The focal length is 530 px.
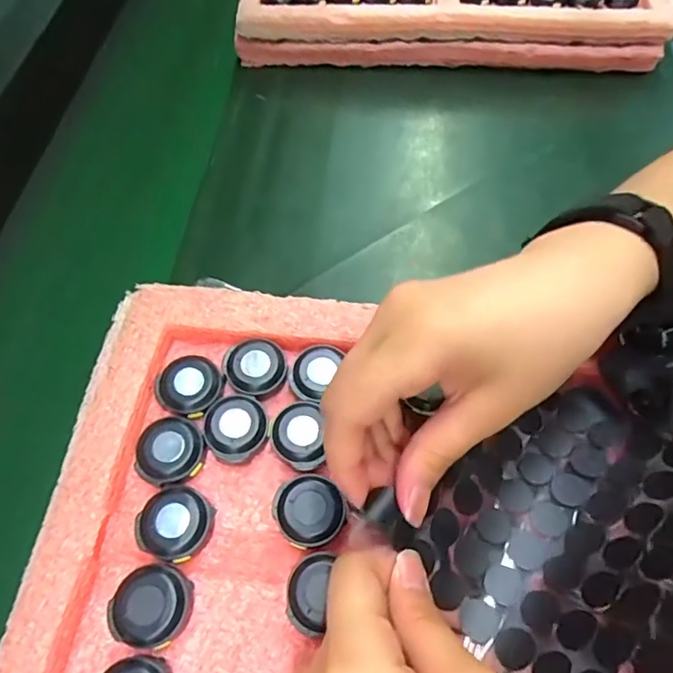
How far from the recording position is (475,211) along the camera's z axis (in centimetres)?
40.8

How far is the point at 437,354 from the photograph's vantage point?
0.163 m

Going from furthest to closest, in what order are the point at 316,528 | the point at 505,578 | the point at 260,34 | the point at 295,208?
the point at 260,34 → the point at 295,208 → the point at 316,528 → the point at 505,578

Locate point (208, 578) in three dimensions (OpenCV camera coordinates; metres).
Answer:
(-0.053, 0.101, 0.219)

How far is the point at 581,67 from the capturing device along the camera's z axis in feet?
1.533

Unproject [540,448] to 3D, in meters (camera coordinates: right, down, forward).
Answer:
(0.089, 0.049, 0.229)

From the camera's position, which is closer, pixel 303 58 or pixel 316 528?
pixel 316 528

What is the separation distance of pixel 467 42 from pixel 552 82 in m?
0.084

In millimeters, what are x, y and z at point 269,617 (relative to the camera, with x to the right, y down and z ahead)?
(-27, 114, 213)

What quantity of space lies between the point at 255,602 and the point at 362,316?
136mm

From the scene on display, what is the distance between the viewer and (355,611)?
0.507ft

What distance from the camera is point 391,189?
42.9 cm

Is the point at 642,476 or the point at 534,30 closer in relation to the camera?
the point at 642,476

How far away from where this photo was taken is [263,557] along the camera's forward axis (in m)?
0.224

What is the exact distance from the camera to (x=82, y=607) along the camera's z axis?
209mm

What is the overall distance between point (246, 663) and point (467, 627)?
0.087m

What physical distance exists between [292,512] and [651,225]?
0.187 meters

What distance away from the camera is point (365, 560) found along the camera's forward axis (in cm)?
17.4

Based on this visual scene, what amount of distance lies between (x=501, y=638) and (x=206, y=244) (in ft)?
1.038

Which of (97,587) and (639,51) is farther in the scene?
(639,51)

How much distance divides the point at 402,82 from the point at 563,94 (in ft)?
0.468

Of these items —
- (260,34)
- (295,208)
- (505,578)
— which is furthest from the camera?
(260,34)

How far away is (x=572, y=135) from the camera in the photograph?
1.428 feet
